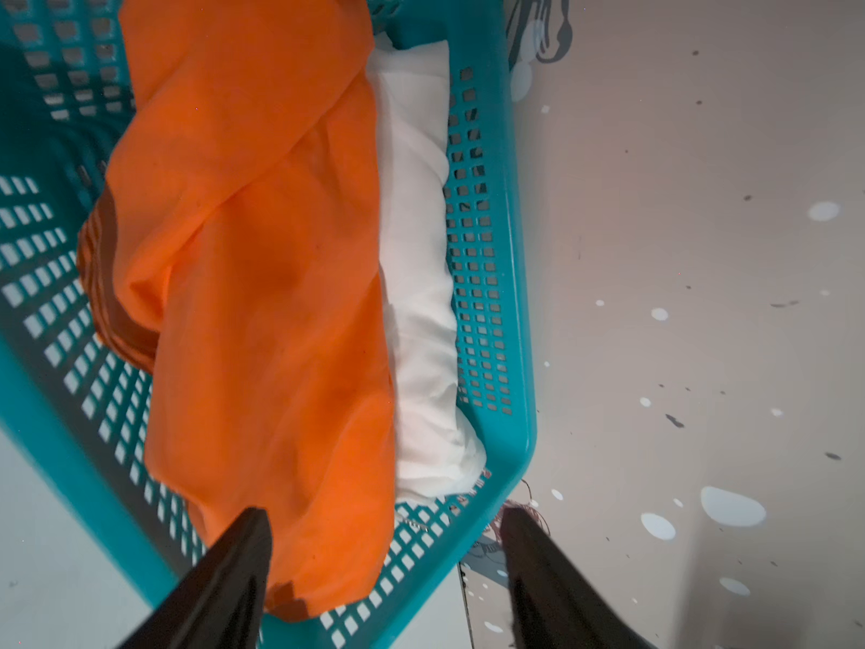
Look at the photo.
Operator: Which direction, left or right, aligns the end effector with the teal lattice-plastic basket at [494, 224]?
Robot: I'd say right.
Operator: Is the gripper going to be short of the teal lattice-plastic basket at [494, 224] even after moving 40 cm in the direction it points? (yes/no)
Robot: no
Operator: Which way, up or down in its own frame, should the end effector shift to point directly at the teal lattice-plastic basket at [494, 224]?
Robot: The gripper should go up.
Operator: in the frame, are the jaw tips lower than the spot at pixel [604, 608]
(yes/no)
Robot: No.
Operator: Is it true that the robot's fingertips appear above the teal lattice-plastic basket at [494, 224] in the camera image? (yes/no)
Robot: No.
